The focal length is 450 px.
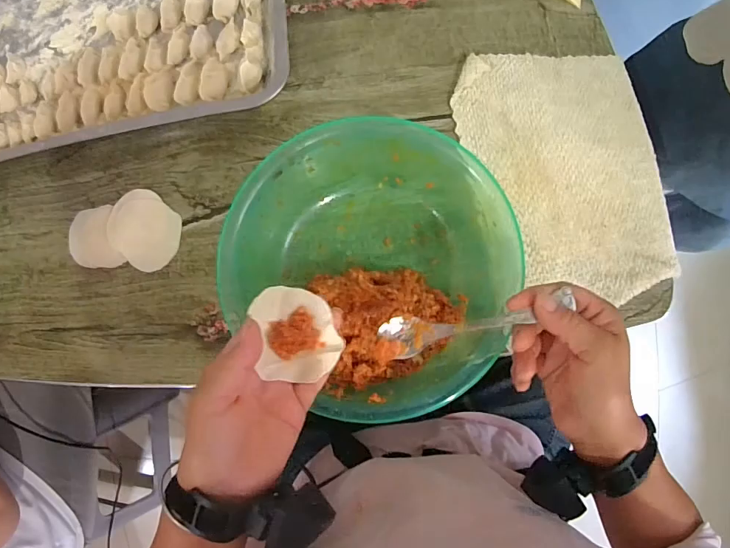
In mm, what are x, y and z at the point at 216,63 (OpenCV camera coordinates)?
(-150, -215, 410)

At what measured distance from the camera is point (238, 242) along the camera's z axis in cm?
34.4

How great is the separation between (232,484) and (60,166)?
0.40 metres

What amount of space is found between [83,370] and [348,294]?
0.30 m

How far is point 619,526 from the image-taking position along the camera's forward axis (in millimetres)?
293

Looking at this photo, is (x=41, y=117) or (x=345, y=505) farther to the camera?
(x=41, y=117)

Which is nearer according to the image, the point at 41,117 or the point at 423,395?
the point at 423,395

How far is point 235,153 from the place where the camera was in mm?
425

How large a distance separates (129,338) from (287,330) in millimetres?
212

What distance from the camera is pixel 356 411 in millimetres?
331

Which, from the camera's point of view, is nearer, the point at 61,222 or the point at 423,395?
the point at 423,395

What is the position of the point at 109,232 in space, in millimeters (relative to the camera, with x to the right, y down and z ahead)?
(-259, -38, 408)

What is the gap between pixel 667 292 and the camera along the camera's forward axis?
0.42 metres

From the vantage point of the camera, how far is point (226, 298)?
0.35 m

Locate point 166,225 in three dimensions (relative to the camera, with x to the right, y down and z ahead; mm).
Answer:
(-190, -45, 405)

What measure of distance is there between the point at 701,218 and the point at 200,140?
87.9 centimetres

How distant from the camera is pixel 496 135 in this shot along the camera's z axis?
41.9cm

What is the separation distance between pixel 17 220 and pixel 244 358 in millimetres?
377

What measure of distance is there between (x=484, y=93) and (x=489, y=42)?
73 millimetres

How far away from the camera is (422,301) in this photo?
0.39 metres

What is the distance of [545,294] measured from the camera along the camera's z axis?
29.2cm
